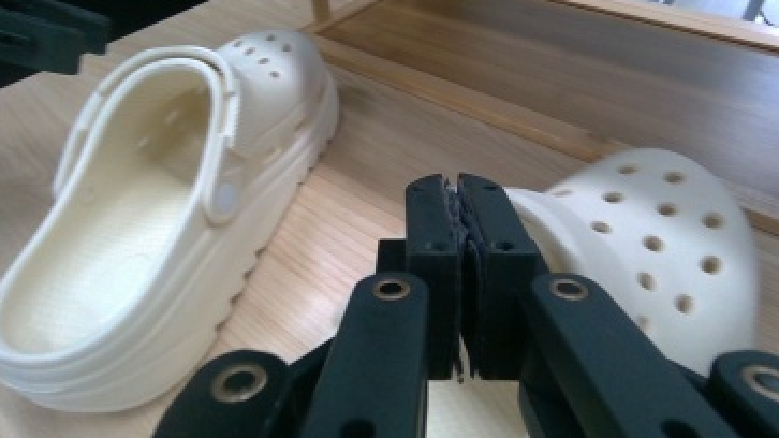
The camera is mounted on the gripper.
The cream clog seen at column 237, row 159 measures 11 centimeters across.
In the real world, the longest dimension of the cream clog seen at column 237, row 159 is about 24 centimeters.
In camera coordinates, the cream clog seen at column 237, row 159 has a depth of 24 centimeters.
